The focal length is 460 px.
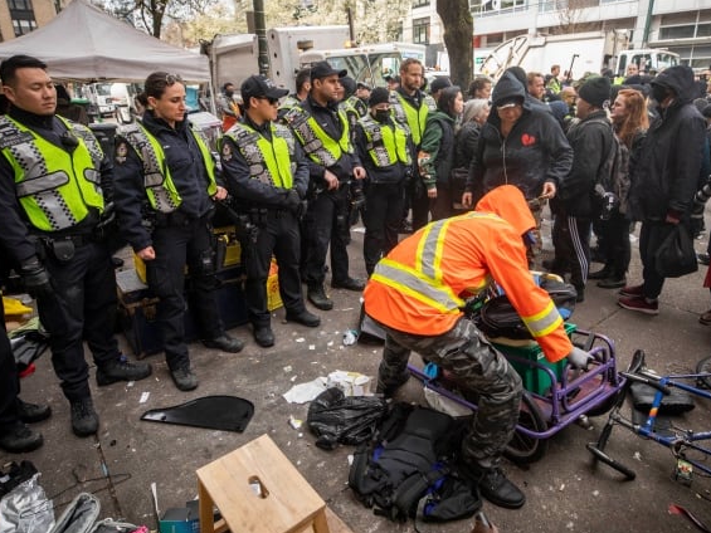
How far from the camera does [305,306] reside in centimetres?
486

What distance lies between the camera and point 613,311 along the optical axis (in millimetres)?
4625

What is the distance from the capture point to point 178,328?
3.75 metres

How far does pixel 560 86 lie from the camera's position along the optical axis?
47.9ft

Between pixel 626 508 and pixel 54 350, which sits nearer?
pixel 626 508

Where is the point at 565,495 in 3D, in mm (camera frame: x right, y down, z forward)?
(1203, 1305, 2633)

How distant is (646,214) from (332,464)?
11.8ft

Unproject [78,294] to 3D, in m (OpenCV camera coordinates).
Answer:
(-1.86, 0.18, 3.19)

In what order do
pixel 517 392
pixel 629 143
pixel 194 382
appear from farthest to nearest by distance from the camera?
pixel 629 143 > pixel 194 382 > pixel 517 392

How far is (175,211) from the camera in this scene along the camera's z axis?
11.6ft

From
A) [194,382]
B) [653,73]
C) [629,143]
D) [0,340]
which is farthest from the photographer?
[653,73]

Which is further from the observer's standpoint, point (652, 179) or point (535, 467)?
point (652, 179)

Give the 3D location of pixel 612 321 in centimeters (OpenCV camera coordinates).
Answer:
(253, 53, 443)

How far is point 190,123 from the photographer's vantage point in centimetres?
386

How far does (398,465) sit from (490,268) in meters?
1.22

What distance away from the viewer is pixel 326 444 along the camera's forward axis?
300 cm

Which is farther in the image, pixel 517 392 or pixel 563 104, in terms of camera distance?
pixel 563 104

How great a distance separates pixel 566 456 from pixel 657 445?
63cm

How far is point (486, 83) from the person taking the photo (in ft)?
20.4

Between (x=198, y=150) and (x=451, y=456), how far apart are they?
117 inches

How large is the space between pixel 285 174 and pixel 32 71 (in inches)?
73.7

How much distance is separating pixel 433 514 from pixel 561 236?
11.1 feet

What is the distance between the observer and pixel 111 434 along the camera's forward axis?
3.29 meters
